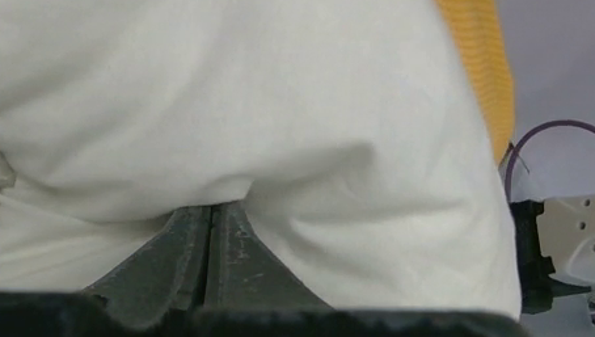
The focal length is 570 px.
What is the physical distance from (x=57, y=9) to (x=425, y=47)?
0.085 meters

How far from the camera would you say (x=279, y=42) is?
124mm

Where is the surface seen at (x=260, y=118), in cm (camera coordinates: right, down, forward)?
(-0.8, -1.1, 12.3)

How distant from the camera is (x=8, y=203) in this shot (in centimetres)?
13.1

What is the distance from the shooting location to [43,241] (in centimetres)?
13.0

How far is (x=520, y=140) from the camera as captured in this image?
2.627 feet

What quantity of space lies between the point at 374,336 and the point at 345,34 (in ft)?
0.335

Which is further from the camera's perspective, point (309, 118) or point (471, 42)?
point (471, 42)

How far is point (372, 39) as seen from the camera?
0.427ft

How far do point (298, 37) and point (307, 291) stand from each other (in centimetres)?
6.4

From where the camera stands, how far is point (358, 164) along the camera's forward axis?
130 mm

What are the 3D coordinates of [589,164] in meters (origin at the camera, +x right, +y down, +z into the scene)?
(0.372, -0.006, 0.764)

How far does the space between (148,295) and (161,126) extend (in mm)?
51

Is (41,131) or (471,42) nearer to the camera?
(41,131)

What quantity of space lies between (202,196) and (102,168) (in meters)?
0.023

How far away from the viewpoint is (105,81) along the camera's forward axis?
0.119m

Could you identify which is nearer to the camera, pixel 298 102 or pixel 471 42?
pixel 298 102

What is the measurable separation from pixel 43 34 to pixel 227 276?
2.76 inches

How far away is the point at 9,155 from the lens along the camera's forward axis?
0.125 meters

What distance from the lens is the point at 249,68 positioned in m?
0.123

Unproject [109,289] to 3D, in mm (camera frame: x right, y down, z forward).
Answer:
(-27, 17, 81)
